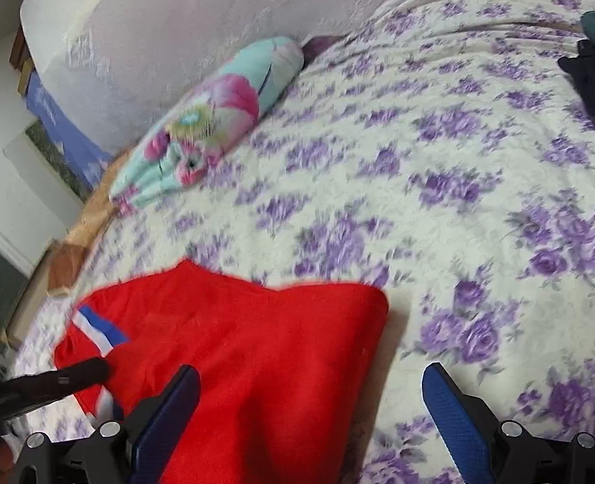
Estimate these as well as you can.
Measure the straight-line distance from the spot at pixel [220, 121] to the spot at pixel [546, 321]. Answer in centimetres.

48 cm

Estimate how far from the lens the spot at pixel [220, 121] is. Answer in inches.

18 in

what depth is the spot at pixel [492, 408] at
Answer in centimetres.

9 cm

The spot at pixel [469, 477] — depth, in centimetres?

5 cm

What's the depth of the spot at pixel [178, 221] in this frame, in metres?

0.39 m

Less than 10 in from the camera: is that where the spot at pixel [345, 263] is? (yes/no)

yes

